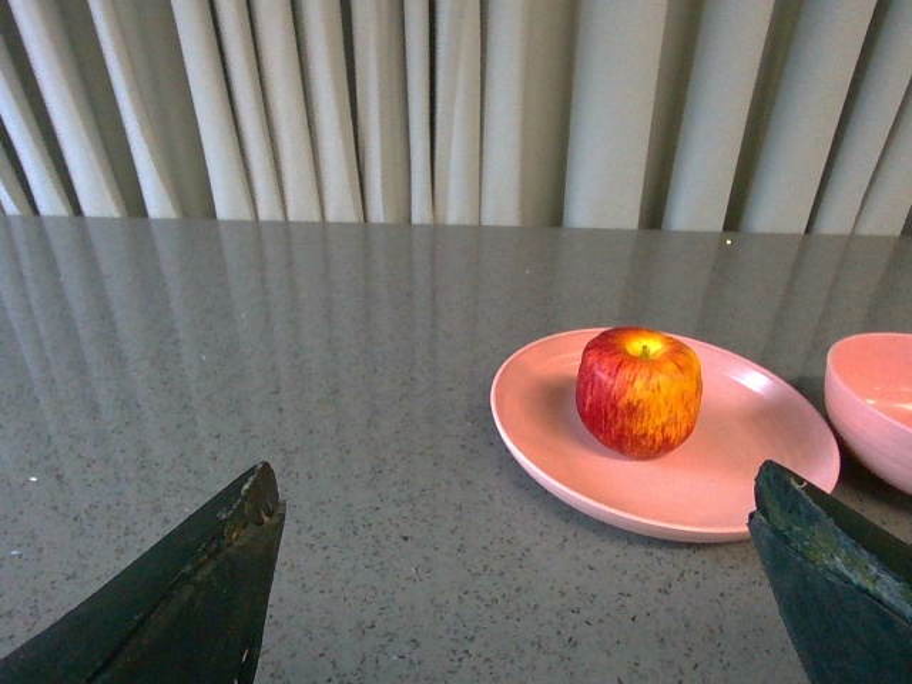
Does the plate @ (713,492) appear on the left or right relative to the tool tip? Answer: Should be right.
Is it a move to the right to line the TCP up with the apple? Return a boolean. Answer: True
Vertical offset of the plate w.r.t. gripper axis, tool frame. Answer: Around 15.2cm down, I think.
